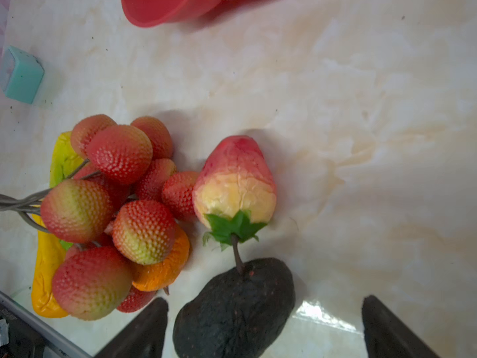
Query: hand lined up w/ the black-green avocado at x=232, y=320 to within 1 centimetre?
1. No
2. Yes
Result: 1.
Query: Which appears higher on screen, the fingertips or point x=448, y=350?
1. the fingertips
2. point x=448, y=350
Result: 1.
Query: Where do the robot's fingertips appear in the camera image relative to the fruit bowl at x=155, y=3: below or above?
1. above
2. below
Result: 2.
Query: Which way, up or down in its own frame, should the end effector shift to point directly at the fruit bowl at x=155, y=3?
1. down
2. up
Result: 2.
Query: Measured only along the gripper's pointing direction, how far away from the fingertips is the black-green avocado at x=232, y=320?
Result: 1.0 centimetres
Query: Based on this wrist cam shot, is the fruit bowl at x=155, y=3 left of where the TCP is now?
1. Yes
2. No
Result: 1.
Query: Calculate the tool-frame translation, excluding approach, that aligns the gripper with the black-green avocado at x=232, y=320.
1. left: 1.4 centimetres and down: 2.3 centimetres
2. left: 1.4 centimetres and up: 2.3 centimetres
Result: 1.
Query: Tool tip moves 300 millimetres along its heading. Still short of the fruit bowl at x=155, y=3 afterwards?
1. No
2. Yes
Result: 1.
